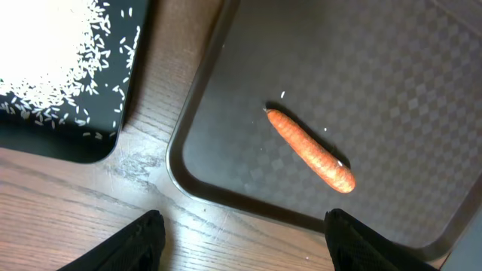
**Is the black tray @ 372,63 less than 5 inches from where the fingers end?
a) No
b) Yes**
a

**Does aligning the hand with the small orange carrot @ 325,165 involve moving right?
a) Yes
b) No**
a

**The small orange carrot: still ahead of the fingertips after they advance 10 inches in the direction they face?
a) Yes
b) No**
b

